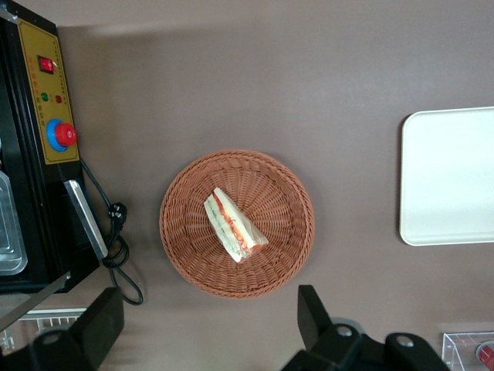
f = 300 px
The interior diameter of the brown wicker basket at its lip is 10.8 inches.
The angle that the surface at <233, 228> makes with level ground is 42°.
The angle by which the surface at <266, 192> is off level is 2°.
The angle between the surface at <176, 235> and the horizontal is 59°.
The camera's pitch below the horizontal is 80°.
